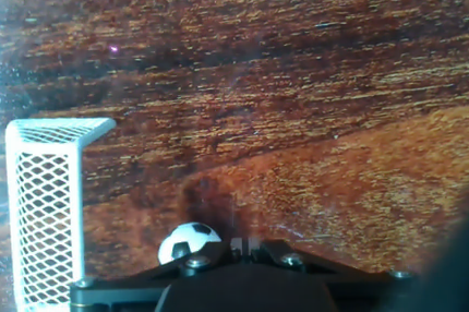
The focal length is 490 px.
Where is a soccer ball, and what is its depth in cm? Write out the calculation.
Pixel: (193, 234)
Edge pixels: (159, 249), (211, 229)
Size in pixels = √((211 − 159)² + (249 − 229)²) = 56 px
Real size ≈ 2.9 cm
Distance = focal length × real size / size in pixels = 490 × 2.9 / 56 = 25.4 cm
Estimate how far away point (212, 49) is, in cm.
27.1
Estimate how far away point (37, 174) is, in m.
0.218
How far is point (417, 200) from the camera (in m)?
0.283
